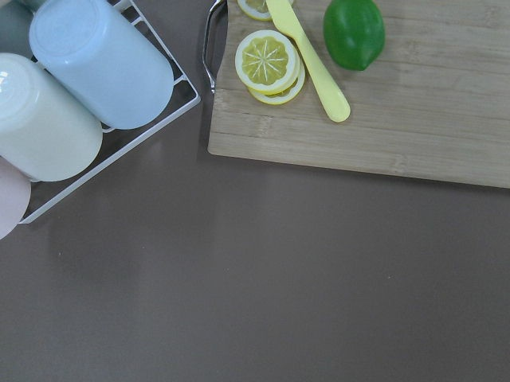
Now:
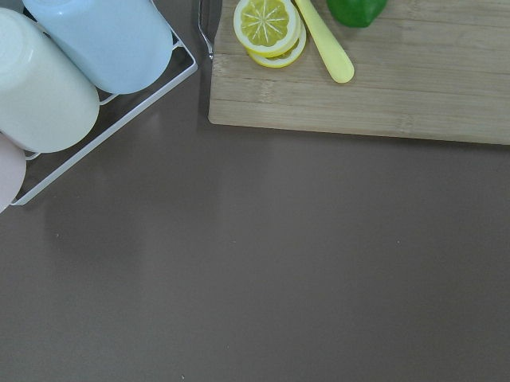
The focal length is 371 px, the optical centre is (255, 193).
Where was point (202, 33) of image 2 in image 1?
[206, 68]
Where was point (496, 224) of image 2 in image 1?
[486, 266]
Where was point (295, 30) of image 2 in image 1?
[294, 70]
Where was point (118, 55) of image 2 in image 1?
[119, 96]
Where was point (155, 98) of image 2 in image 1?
[159, 127]
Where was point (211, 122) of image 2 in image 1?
[211, 153]
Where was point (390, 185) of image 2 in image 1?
[381, 222]
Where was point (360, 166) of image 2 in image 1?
[353, 202]
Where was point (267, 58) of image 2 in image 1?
[266, 95]
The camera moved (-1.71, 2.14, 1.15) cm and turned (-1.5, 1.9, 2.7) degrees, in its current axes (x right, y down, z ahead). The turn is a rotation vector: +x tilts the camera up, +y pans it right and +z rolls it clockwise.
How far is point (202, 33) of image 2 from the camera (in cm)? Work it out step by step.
In image 1: (206, 68)
Lens distortion: small
Without the rotation = (206, 68) rotated by (1.5, -1.9, -2.7) degrees = (187, 59)
Disparity in y = 59 - 33 = 26 px
Pixels from centre = 59 - 193 = -134 px
Depth = (focal length · move down - pixels from centre · move ahead) / disparity = (371 · 2.14 - (-134) · 1.15) / 26 = (793.94 - (-154.1)) / 26 = 948.04 / 26 = 36.5 cm
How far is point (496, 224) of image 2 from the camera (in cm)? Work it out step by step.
In image 1: (486, 266)
Lens distortion: small
Without the rotation = (486, 266) rotated by (1.5, -1.9, -2.7) degrees = (471, 244)
Disparity in x = 471 - 496 = -25 px
Pixels from centre = 471 - 255 = 216 px
Depth = (focal length · move right - pixels from centre · move ahead) / disparity = (371 · (-1.71) - 216 · 1.15) / (-25) = (-634.41 - 248.4) / (-25) = -882.81 / (-25) = 35.3 cm
